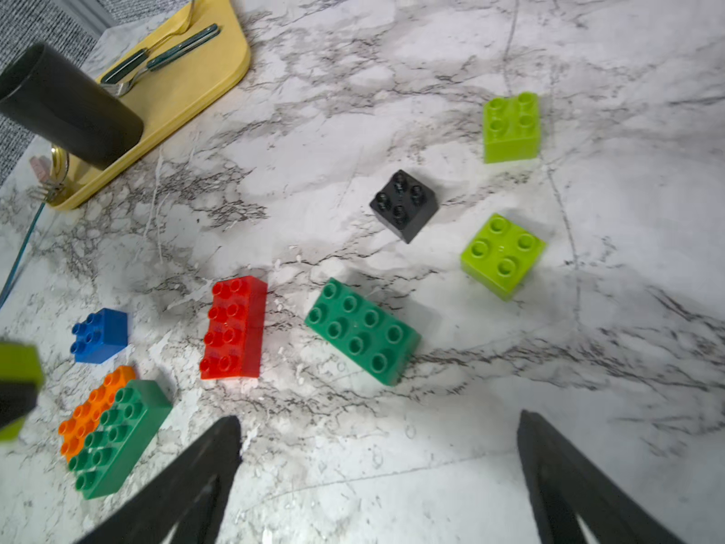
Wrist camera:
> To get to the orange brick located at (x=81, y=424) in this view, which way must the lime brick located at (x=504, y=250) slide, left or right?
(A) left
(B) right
(A) left
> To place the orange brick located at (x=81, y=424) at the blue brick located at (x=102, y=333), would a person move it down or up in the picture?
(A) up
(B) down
(A) up
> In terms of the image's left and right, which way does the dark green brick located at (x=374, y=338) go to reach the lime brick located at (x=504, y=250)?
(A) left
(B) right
(B) right
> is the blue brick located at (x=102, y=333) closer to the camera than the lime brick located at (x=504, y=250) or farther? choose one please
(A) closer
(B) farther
(B) farther
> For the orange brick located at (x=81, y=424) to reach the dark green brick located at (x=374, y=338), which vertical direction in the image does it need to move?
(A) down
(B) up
(B) up
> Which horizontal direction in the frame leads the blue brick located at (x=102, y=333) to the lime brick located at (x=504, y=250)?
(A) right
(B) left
(A) right
